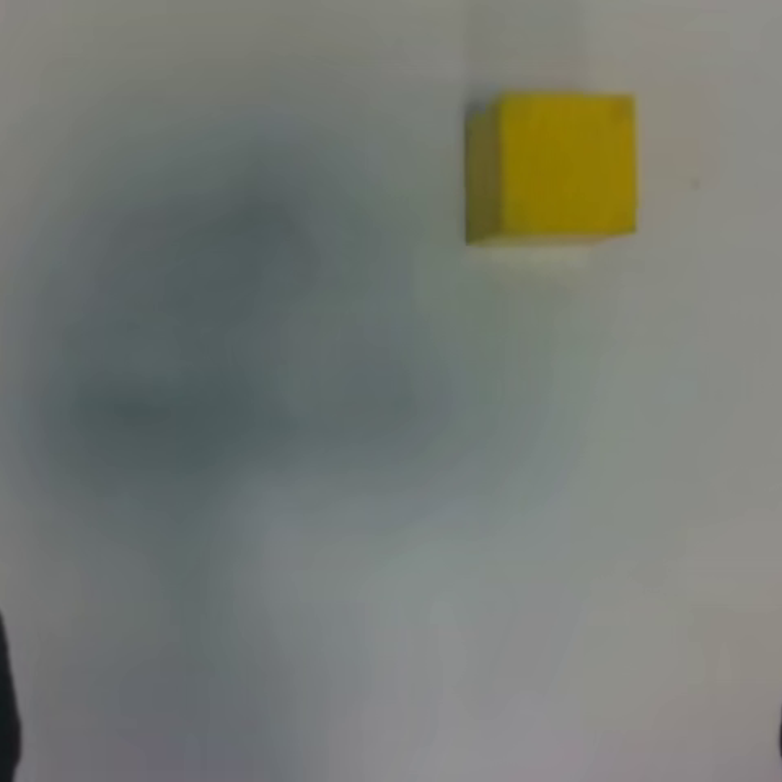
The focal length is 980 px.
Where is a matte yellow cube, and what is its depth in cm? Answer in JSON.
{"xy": [549, 155], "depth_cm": 27.9}
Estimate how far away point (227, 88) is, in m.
0.30
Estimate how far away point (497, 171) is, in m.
0.28
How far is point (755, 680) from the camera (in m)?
0.33
